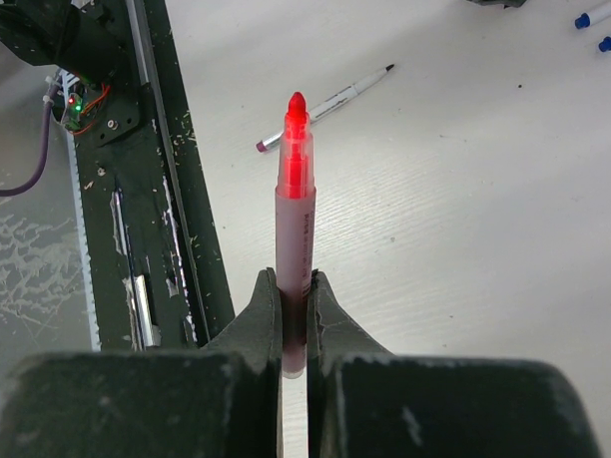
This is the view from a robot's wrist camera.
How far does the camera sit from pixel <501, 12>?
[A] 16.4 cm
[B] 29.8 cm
B
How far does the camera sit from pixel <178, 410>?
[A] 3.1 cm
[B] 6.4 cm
A
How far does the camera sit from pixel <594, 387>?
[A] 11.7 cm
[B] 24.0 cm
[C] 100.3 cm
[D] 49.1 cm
B
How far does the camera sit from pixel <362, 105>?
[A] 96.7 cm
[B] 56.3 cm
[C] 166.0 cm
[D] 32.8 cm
D
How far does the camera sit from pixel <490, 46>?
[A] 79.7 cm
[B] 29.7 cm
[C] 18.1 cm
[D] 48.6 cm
B
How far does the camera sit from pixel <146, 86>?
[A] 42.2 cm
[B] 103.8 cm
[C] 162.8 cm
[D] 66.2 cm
A
